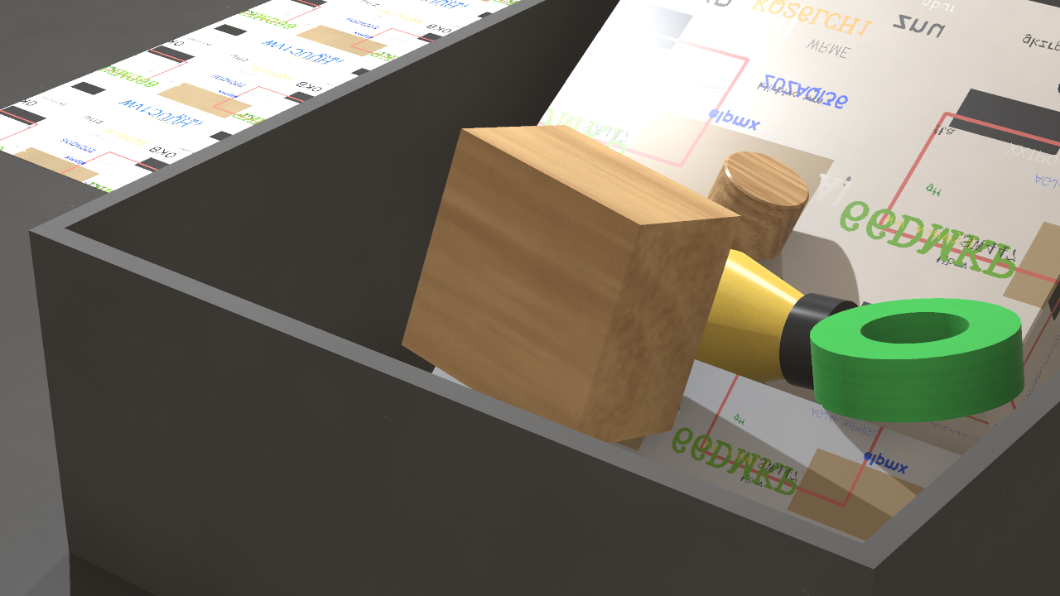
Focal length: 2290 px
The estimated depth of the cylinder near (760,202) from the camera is 30 inches.
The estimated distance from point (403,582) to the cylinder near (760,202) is 7 inches.
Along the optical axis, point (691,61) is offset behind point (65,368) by 5 inches.
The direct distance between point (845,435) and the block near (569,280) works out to 4 inches.
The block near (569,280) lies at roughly 26 inches from the camera.
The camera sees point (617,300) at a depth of 25 inches.
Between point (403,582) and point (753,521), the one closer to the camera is point (753,521).
